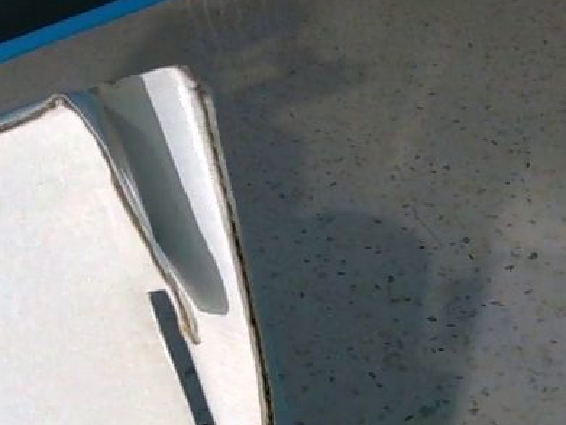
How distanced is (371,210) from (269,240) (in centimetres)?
4.9

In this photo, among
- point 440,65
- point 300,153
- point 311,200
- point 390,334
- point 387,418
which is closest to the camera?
point 387,418

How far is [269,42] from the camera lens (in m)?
0.43

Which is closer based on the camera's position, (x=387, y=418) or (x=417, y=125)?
(x=387, y=418)

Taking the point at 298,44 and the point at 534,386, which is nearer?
the point at 534,386

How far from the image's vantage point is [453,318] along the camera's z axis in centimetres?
21.0

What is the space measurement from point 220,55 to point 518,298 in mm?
289

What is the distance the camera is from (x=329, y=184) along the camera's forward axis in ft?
0.93

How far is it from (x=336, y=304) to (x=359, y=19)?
0.28 meters

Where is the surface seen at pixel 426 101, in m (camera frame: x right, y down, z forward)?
(0.081, -0.063, 0.330)

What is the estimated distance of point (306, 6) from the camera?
471 millimetres

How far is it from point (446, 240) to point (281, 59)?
211mm

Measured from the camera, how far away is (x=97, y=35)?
0.50 meters

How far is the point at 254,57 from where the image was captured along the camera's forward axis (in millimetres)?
411

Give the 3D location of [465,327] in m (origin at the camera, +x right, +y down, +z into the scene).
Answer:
(0.067, 0.042, 0.206)

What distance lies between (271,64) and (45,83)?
17.7 centimetres

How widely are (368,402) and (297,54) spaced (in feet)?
0.91

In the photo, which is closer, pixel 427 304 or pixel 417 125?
pixel 427 304

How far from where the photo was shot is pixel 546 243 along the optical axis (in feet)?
0.76

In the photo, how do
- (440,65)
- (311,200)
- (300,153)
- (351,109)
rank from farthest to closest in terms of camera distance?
1. (440,65)
2. (351,109)
3. (300,153)
4. (311,200)

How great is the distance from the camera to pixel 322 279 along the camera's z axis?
0.23m

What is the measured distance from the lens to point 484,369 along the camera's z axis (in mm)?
192

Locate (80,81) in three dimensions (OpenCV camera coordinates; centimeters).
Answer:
(-15.2, -9.8, 42.7)
